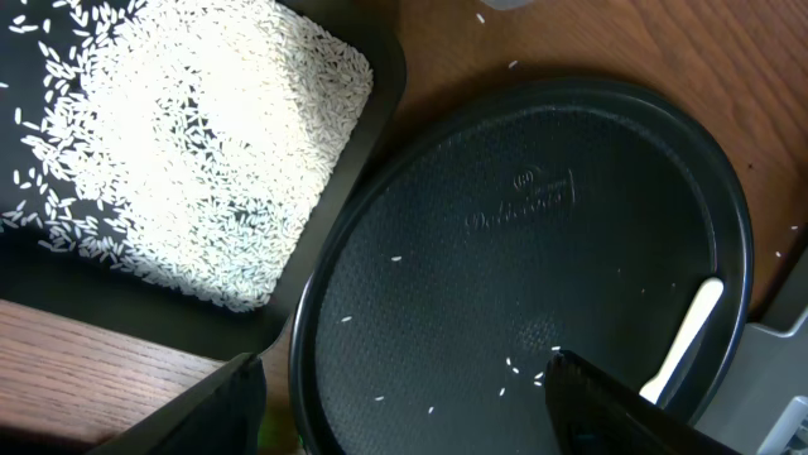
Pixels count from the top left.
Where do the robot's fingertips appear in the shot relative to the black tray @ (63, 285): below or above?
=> In the shot, the robot's fingertips are below the black tray @ (63, 285).
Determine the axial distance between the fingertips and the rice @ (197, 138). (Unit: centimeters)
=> Around 14.0 cm forward.
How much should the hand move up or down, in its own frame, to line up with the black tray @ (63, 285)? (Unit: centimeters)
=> Go 4.2 cm down.
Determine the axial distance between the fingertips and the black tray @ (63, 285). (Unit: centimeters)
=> Around 9.7 cm forward.
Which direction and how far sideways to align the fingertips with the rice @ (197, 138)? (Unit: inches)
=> Estimate: 4.3 in left.
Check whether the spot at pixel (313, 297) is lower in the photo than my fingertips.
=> No.
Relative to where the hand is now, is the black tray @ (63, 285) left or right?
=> That's left.
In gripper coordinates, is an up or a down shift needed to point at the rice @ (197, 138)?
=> Move the gripper up.
